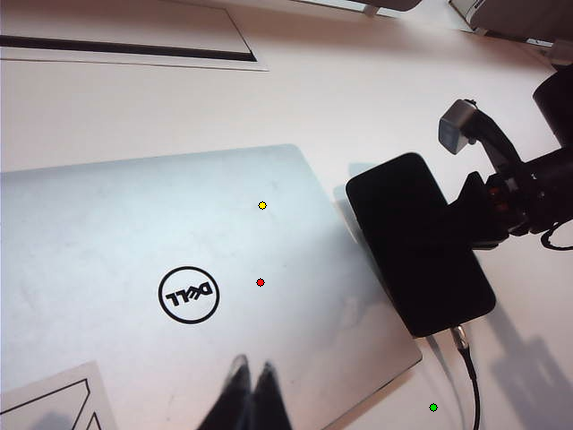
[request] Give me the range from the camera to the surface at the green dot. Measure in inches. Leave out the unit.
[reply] 13.1
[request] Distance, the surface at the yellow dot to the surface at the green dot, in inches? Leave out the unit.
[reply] 8.5
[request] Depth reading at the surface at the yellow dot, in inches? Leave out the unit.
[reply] 13.5
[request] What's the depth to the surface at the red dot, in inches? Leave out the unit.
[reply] 11.8
